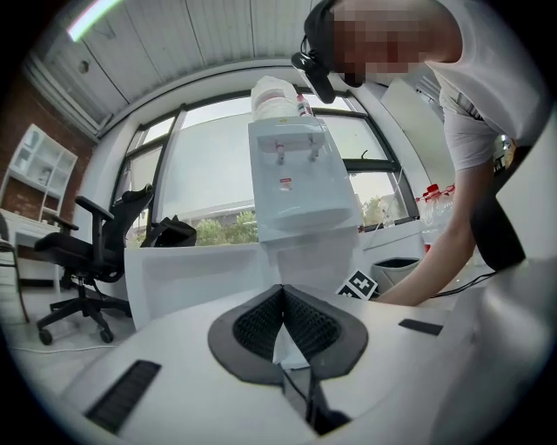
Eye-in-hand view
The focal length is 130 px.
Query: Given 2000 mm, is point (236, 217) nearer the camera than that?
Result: yes
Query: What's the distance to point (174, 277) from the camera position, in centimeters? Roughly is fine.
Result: Maybe 20 cm.
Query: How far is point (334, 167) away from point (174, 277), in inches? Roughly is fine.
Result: roughly 20 in
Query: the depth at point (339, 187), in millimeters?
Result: Estimated at 371 mm.
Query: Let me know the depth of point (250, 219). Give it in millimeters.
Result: It's 1045 mm away.
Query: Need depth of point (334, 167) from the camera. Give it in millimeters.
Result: About 387 mm from the camera.
